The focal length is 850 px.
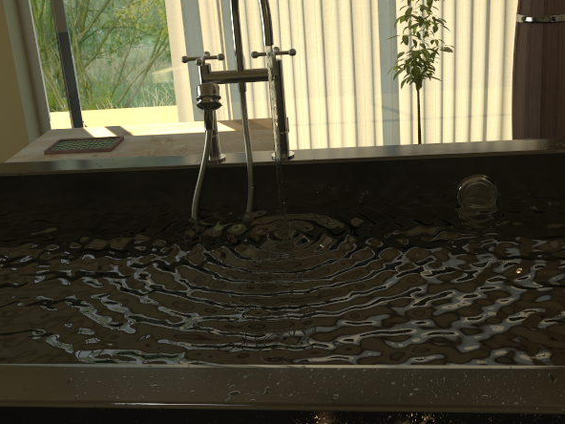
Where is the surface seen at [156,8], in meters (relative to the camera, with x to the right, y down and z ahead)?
(-0.63, -1.03, 4.24)

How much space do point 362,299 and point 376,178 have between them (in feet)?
1.56

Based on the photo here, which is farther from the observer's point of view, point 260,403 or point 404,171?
point 404,171

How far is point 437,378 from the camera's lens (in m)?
1.04

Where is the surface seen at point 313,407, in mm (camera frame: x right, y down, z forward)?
(37, 231, 1007)

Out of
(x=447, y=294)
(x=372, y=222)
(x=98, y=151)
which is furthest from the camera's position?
(x=98, y=151)

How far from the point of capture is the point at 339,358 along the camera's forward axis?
1322 millimetres

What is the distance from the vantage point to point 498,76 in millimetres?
3966

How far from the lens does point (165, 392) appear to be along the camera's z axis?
106cm

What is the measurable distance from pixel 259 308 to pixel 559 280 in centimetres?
53

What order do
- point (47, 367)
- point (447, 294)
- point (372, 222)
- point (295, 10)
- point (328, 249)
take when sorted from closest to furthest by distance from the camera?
point (47, 367), point (447, 294), point (328, 249), point (372, 222), point (295, 10)

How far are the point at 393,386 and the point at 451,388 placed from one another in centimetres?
7

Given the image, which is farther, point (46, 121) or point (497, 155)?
point (46, 121)

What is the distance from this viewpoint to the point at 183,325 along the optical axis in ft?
4.80

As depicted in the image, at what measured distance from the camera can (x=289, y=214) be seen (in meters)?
1.92

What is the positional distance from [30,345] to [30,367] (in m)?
0.31

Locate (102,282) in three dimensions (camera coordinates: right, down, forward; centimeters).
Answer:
(-36, 14, 166)

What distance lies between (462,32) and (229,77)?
226 cm

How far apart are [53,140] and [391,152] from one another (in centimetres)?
216

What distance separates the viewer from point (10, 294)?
1.64 meters

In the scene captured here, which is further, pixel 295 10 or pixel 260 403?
pixel 295 10

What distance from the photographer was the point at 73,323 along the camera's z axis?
1509mm

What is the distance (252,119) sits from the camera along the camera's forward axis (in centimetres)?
374
